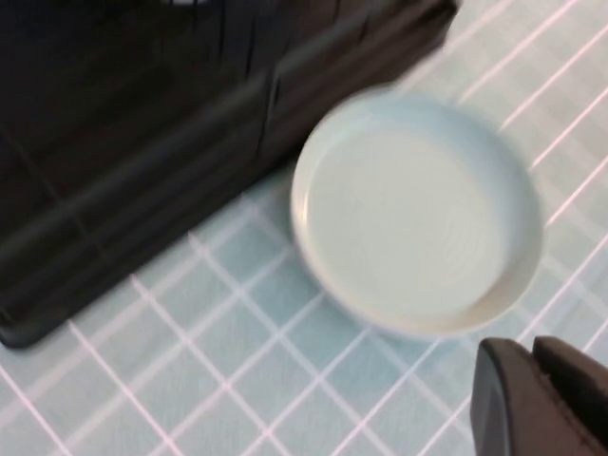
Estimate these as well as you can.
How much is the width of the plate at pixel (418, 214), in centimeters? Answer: roughly 18.4cm
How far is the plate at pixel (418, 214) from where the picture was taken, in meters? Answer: roughly 0.437m
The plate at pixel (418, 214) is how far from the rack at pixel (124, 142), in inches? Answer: roughly 8.8in
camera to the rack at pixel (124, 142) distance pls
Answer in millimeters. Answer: roughly 423mm
